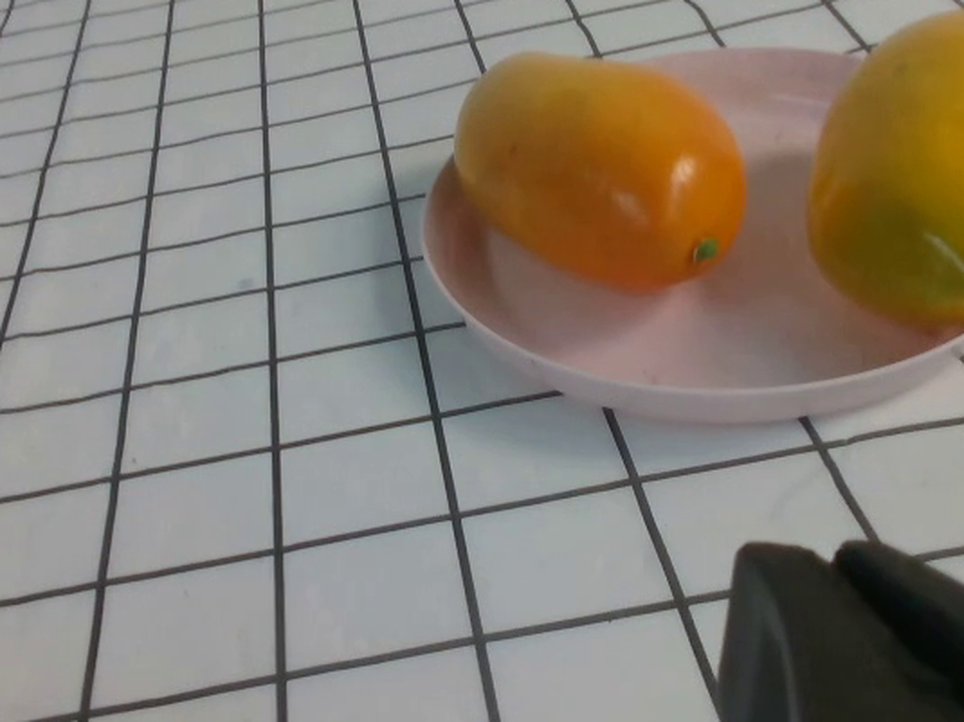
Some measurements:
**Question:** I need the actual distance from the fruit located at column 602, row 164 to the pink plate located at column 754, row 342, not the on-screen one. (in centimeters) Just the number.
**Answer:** 6.6

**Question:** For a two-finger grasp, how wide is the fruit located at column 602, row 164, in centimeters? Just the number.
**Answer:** 6.3

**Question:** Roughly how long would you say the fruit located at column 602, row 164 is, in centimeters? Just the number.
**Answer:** 9.1

